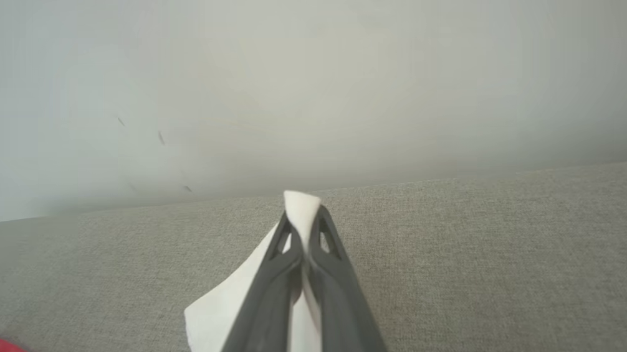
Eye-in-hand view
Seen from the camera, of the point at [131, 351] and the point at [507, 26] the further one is the point at [507, 26].
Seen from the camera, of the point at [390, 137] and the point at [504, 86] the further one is the point at [390, 137].
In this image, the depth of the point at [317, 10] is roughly 0.231 meters.
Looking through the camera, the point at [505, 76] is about 0.228 meters away.
